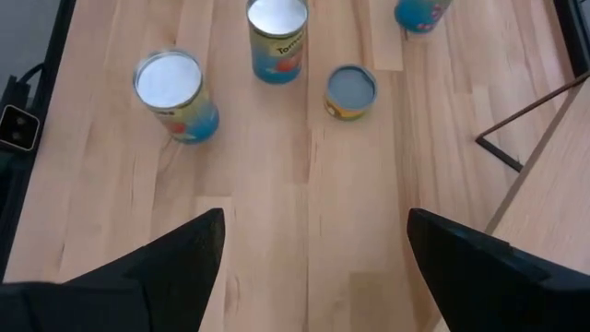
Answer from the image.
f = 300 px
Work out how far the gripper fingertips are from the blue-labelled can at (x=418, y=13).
~41.5 cm

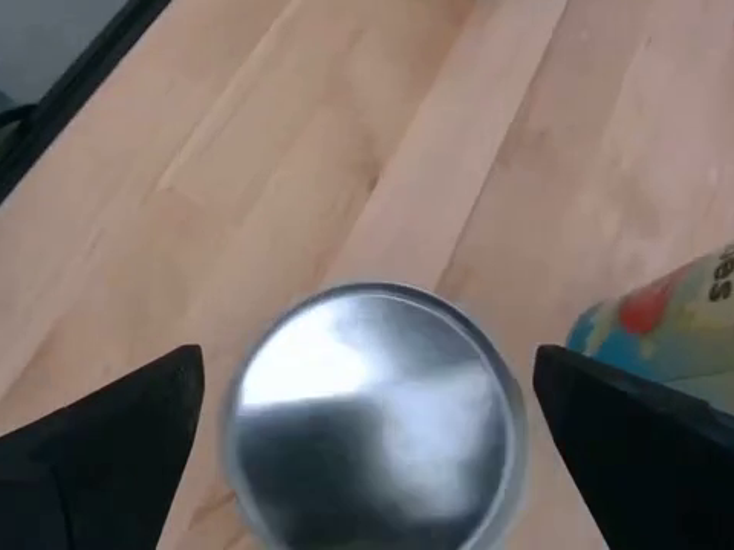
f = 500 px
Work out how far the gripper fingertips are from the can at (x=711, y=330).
~10.0 cm

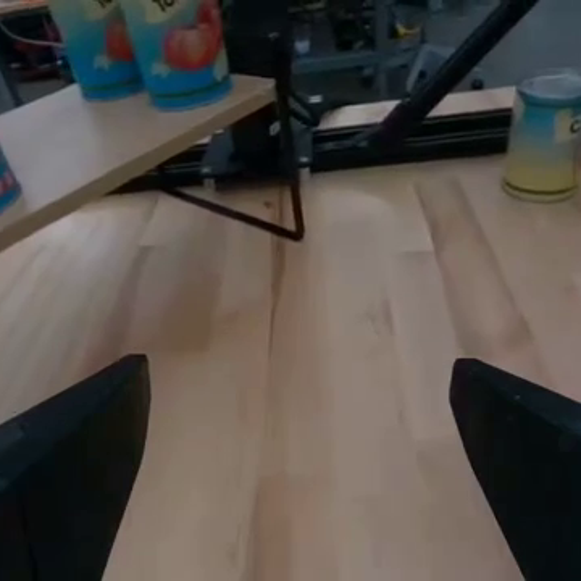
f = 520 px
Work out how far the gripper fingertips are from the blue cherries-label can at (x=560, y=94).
~43.4 cm

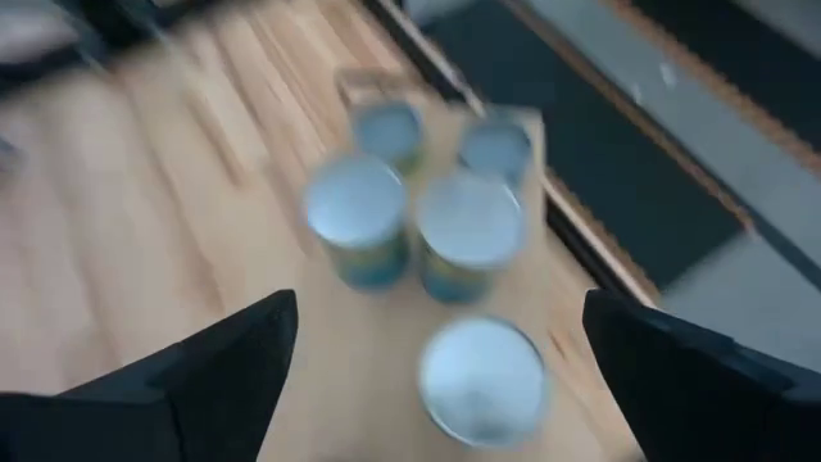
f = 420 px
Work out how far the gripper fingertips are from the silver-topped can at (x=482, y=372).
~13.3 cm

